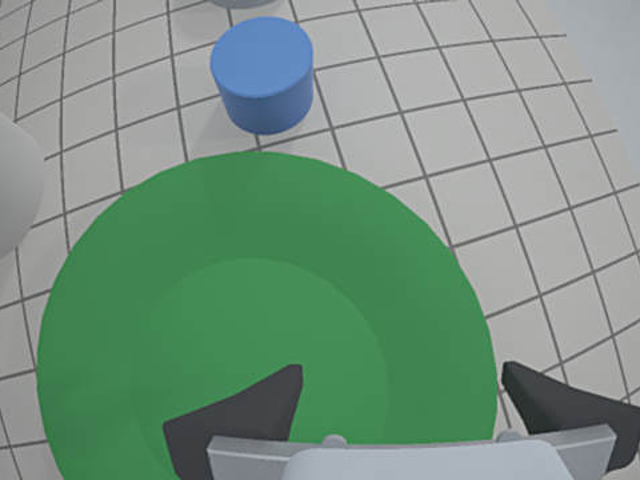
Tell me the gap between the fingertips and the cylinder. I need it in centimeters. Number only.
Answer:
14.2
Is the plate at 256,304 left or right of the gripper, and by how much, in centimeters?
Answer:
left: 6.4
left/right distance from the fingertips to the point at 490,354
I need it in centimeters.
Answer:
right: 4.4
